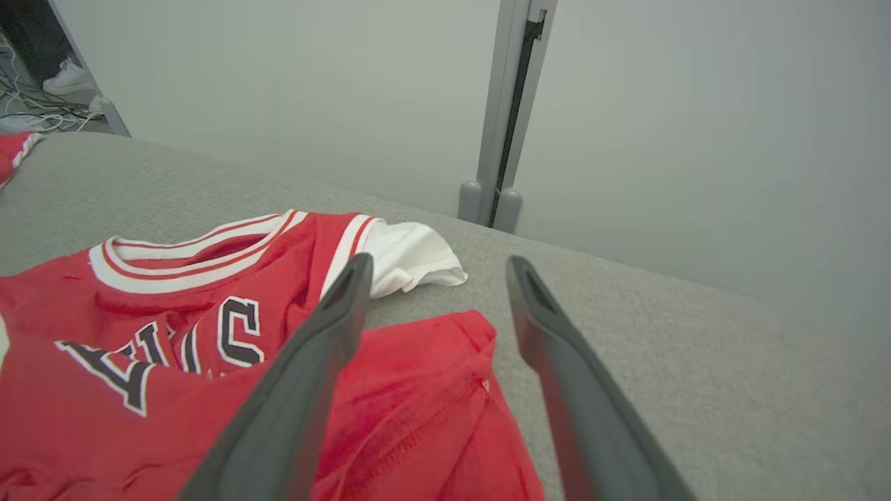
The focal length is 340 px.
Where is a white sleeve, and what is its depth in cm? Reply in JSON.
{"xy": [415, 259], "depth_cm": 23.2}
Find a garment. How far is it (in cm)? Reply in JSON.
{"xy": [147, 331], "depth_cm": 18.3}
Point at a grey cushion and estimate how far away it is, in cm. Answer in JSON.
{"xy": [756, 388], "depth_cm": 21.0}
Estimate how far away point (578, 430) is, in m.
0.061
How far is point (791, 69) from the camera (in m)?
0.354
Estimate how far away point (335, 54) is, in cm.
53.9
